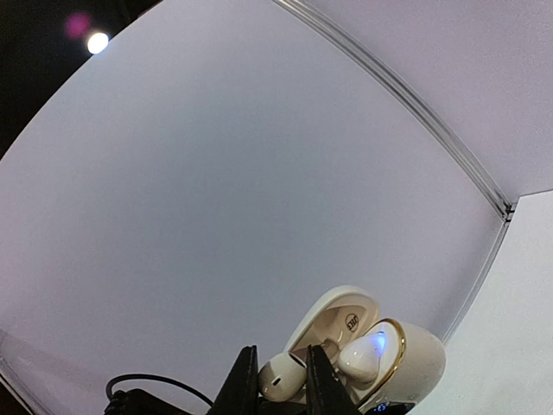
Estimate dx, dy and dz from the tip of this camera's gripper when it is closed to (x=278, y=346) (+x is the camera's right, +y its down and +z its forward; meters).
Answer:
(0.000, 0.194, 0.389)

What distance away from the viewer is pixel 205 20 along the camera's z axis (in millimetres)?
539

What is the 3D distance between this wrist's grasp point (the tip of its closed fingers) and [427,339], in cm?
5.6

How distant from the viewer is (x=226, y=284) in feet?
1.585

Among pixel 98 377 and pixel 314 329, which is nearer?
pixel 314 329

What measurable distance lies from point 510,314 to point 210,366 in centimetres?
53.2

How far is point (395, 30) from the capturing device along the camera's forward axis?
464 millimetres

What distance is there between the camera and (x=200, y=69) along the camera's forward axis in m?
0.523

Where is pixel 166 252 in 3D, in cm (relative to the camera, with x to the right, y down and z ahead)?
(-18.9, 7.7, 47.2)

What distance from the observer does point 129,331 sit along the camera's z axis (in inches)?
17.37

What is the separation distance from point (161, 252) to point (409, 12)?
23.86 inches

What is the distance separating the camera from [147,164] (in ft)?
1.589

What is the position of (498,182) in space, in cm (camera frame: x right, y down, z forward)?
(52.4, -5.7, 56.5)

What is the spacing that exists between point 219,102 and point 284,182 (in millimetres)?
194

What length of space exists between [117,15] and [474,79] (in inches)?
93.32

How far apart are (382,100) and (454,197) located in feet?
0.879

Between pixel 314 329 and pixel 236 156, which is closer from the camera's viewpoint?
pixel 314 329

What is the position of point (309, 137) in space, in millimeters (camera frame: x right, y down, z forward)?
(60, -130, 541)

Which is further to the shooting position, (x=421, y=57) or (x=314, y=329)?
(x=421, y=57)

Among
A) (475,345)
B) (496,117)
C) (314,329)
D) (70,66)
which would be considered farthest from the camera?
(70,66)

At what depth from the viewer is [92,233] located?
0.451 metres

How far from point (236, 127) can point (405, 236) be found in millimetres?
388

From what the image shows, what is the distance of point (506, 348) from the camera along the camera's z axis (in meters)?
0.331

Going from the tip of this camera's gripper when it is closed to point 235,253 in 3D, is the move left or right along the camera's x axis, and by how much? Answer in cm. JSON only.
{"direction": "left", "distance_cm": 7.3}

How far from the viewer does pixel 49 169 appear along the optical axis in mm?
445

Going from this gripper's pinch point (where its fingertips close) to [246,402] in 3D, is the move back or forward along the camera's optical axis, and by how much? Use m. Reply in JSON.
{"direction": "back", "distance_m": 0.027}

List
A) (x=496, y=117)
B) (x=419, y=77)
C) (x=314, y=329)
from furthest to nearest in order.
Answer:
(x=419, y=77) → (x=496, y=117) → (x=314, y=329)
